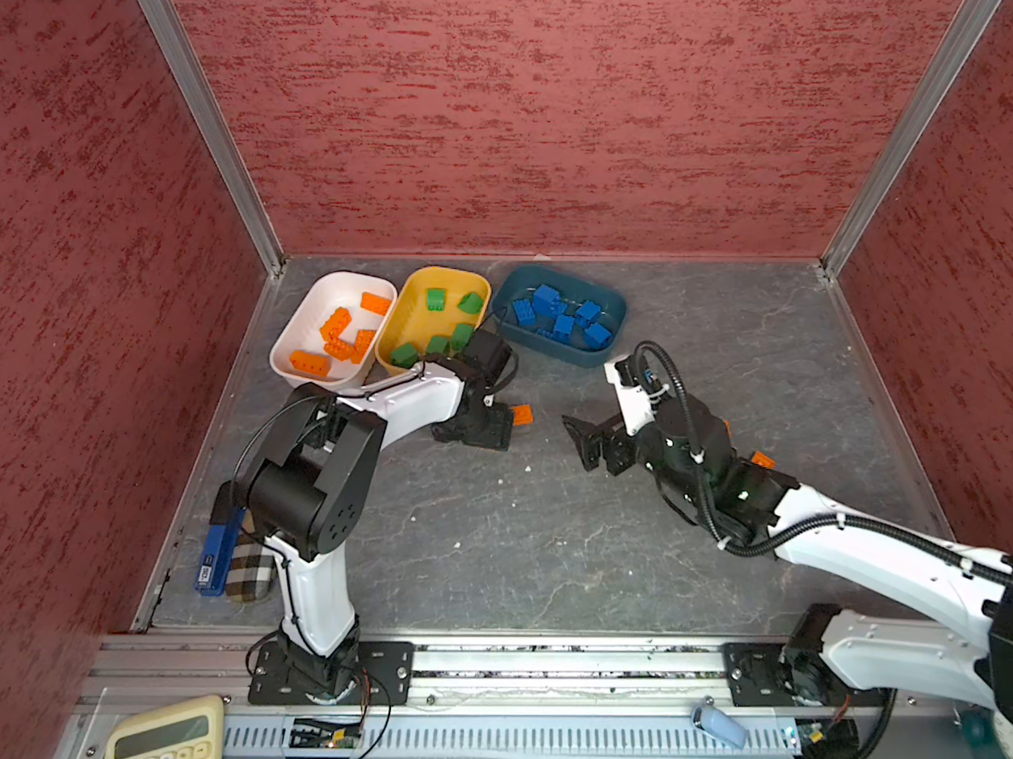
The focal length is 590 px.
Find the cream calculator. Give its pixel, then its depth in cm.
(170, 752), 69.0 cm
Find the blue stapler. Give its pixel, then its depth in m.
(216, 553), 0.822 m
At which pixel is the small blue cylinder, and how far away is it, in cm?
(709, 718), 69.4 cm
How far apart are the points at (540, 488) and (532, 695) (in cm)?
27.8
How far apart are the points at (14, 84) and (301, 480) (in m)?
0.55
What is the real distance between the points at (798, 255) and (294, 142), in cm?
104.6
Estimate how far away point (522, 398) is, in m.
1.03
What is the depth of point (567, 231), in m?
1.21
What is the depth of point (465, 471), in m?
0.94
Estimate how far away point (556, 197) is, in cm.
113.9
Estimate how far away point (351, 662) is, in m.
0.69
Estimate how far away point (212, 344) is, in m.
1.06
